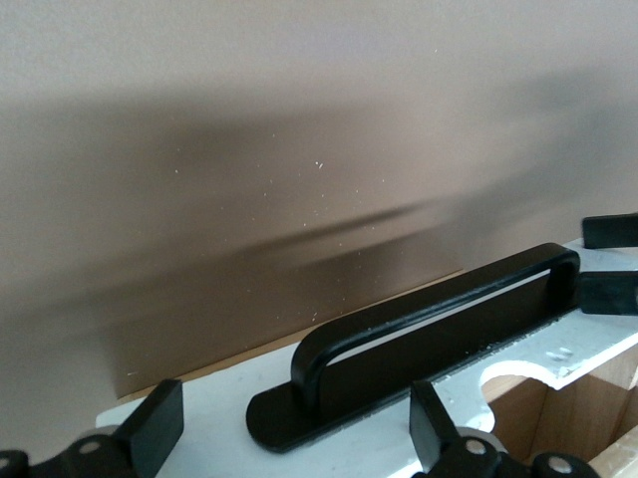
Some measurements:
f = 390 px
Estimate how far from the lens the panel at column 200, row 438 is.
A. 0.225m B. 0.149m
B
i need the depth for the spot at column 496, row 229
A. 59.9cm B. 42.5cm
B
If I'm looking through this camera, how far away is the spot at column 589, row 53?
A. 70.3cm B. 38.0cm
B
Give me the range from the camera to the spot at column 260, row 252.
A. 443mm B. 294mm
B
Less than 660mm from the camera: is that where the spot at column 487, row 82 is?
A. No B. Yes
B
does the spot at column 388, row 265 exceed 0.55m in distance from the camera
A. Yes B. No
B
